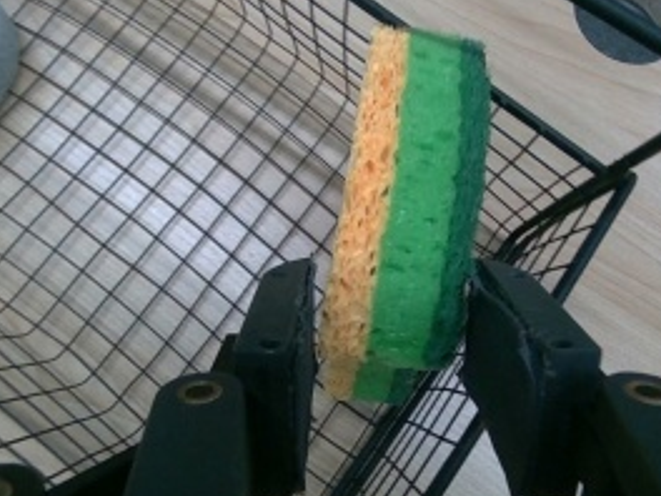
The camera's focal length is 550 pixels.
From this vantage point, how far off is the spot at <296, 231> (centimetres)?
20.7 centimetres
Along the viewing direction, how far away is the spot at <404, 93> (centimetres)?
9.2 centimetres
Depth reading at the spot at <286, 474> (centimetres)?
7.5 centimetres
Estimate how far from the lens the spot at <291, 246> is. (Unit: centimetres)
20.5 centimetres
Of the spot at <28, 146> and the spot at <567, 444>, which lies nearer to the camera?
the spot at <567, 444>
How far back from the lens is the spot at <527, 134> (centimetres)?
22.0 centimetres
From the spot at <28, 146>, how far is the spot at <527, 134> (centimetres)?
19.5 centimetres
